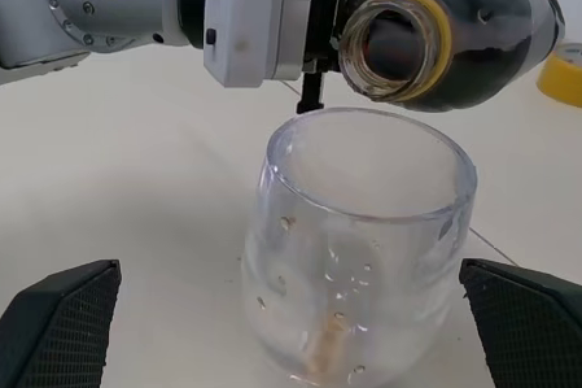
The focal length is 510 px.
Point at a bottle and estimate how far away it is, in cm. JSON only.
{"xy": [447, 22], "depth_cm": 15.5}
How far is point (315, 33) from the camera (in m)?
0.198
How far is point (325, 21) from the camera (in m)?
0.195
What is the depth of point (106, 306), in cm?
9.5
